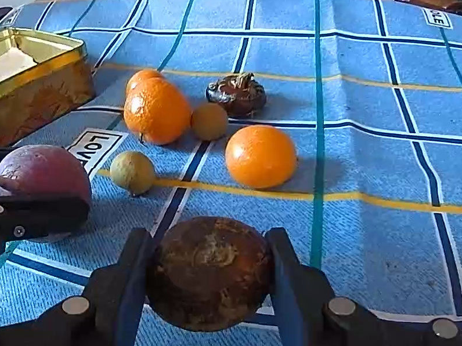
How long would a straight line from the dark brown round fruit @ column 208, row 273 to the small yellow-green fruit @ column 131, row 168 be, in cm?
11.2 cm
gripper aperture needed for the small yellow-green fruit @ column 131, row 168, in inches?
1.1 in
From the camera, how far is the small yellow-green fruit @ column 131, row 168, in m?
0.199 m
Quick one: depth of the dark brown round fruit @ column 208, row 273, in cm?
9.8 cm
